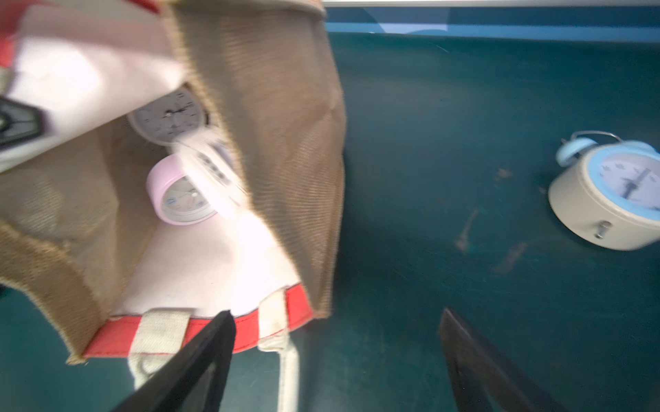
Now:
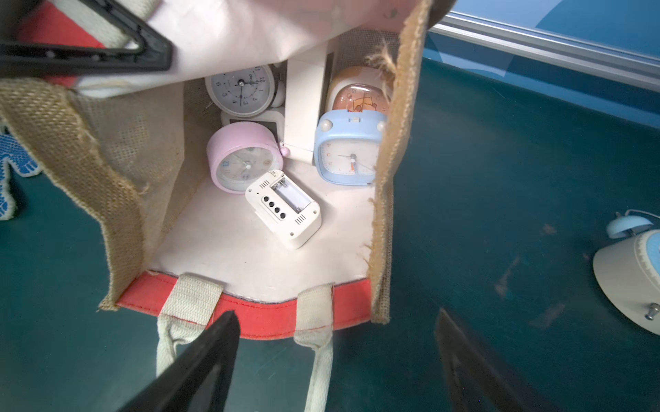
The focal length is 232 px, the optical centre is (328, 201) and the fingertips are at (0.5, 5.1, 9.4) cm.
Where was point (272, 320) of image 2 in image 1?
[241, 332]
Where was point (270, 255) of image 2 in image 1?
[235, 270]
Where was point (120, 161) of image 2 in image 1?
[40, 227]
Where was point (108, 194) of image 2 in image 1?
[31, 262]
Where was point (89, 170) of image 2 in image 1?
[4, 246]
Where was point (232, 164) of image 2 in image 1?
[179, 198]
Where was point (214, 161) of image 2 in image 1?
[155, 200]
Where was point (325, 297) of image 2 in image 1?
[279, 302]
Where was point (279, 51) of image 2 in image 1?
[166, 81]
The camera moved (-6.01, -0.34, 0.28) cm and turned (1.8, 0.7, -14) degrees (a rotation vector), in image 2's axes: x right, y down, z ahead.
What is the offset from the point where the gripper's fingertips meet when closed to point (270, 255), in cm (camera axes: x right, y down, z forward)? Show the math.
Same point in image 1: (235, 270)
Lens distortion: small
Corrected for the turn = (235, 270) rotated by (-1.8, -0.7, 14) degrees = (216, 253)
Shift in x = 216 - 270 = -54 px
Pixels from centre = 216 - 328 = -112 px
Depth = (focal length * move right - pixels from centre * move ahead) / shift = (232 * (-6.01) - (-112) * 0.28) / (-54) = (-1394.32 - (-31.36)) / (-54) = -1362.96 / (-54) = 25.2 cm
Right of the camera ~ -6.3 cm
Down from the camera ~ 5.5 cm
Offset = (right, down, depth) - fingertips = (-6.3, 5.5, 25.2) - (0.5, 5.1, 9.4) = (-6.8, 0.4, 15.8) cm
Is that point where the fingertips would close? no
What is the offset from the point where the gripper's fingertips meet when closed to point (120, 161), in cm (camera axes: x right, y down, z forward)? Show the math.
Same point in image 1: (40, 227)
Lens distortion: small
Corrected for the turn = (40, 227) rotated by (-1.8, -0.7, 14) degrees = (34, 163)
Shift in x = 34 - 120 = -86 px
Pixels from centre = 34 - 328 = -294 px
Depth = (focal length * move right - pixels from centre * move ahead) / shift = (232 * (-6.01) - (-294) * 0.28) / (-86) = (-1394.32 - (-82.32)) / (-86) = -1312 / (-86) = 15.3 cm
Right of the camera = (x - centre x) * depth / focal length = (120 - 328) * 15.3 / 232 = -13.7 cm
Down from the camera = (y - centre y) * depth / focal length = (161 - 201) * 15.3 / 232 = -2.6 cm
Offset = (right, down, depth) - fingertips = (-13.7, -2.6, 15.3) - (0.5, 5.1, 9.4) = (-14.2, -7.7, 5.9) cm
Is that point where the fingertips would close? no
